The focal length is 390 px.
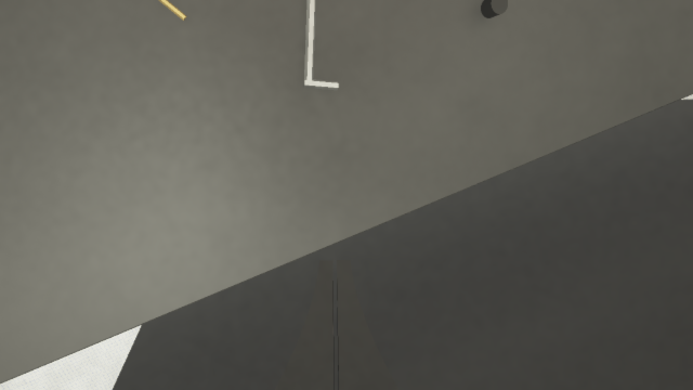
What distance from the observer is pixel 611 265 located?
2.025 ft

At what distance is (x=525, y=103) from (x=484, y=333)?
33.1 cm

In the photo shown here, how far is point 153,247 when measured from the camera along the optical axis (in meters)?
0.353

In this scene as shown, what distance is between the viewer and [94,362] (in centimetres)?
114.6

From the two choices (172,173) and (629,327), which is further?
(629,327)

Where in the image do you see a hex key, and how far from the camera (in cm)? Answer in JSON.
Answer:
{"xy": [310, 52], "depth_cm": 35.4}

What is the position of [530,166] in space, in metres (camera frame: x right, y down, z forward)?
(0.554, -0.087, 1.168)

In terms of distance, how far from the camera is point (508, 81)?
42.4cm

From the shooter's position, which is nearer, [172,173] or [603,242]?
[172,173]

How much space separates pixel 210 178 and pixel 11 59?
172 mm

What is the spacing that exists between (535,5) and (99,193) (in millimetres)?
471

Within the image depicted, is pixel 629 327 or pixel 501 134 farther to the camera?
pixel 629 327

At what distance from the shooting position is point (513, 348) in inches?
20.49

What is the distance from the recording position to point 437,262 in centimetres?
79.8

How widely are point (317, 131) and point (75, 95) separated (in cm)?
20.4

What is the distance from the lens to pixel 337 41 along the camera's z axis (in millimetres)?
366

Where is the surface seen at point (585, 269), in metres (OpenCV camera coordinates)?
(0.389, 0.121, 0.630)

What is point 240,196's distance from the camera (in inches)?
14.43

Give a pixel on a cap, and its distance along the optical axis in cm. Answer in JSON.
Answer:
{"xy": [493, 8], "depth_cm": 38.4}
